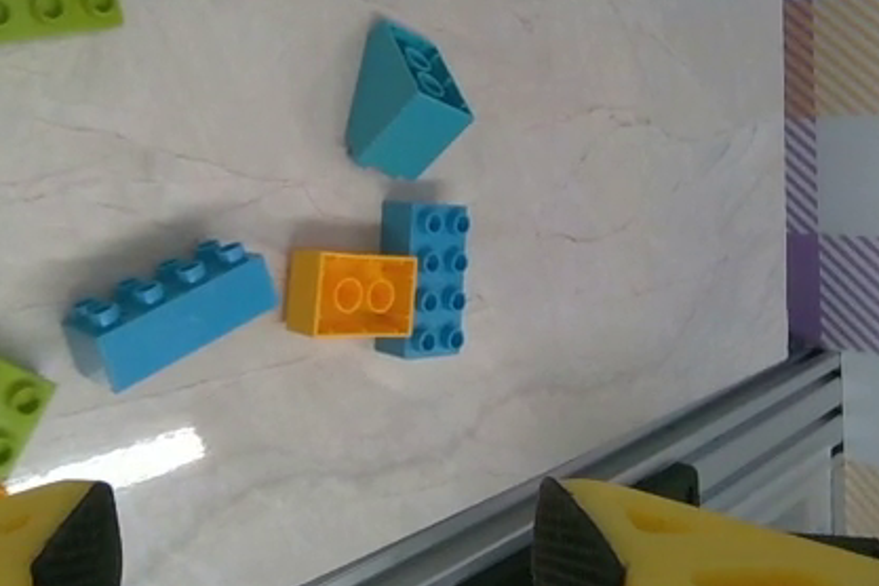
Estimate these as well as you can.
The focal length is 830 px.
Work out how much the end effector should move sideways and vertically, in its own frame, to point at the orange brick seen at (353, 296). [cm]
1.2cm to the right, 9.6cm down
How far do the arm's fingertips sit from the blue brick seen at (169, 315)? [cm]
17.3cm
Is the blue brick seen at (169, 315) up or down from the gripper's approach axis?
down
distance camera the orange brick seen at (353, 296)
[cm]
31.7cm
